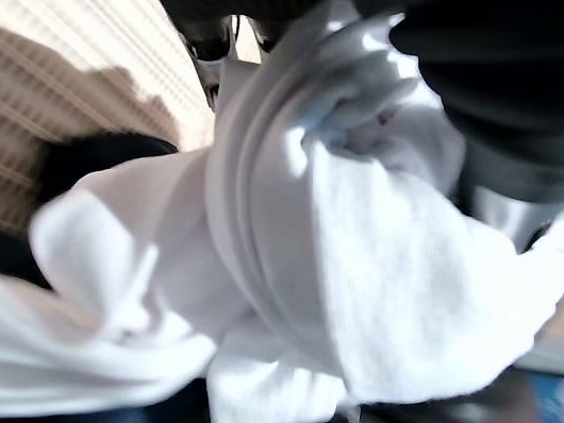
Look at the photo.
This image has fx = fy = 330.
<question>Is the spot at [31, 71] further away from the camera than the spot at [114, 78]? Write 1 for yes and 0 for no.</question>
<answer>0</answer>
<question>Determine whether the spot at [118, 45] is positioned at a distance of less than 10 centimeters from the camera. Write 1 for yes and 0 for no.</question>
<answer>0</answer>
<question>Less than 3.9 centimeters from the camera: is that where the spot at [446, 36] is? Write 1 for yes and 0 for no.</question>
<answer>0</answer>
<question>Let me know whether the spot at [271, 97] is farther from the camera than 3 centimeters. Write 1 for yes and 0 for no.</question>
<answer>1</answer>
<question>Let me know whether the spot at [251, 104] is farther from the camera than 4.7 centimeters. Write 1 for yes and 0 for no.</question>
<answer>1</answer>
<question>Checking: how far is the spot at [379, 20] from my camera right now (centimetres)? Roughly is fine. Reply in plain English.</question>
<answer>The distance from the camera to the spot at [379, 20] is 8 centimeters.</answer>
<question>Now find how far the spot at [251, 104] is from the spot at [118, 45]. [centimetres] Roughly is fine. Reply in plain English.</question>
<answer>Going straight from the spot at [118, 45] to the spot at [251, 104] covers 19 centimeters.</answer>
